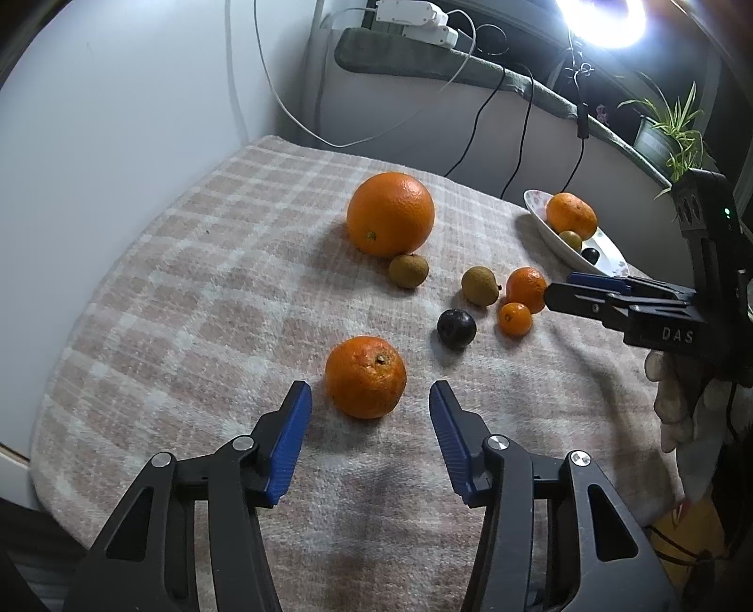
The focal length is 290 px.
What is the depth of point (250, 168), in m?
0.28
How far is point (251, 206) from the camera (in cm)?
23.3
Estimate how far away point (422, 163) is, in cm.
47.1
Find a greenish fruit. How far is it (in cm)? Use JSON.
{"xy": [409, 270], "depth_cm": 19.2}
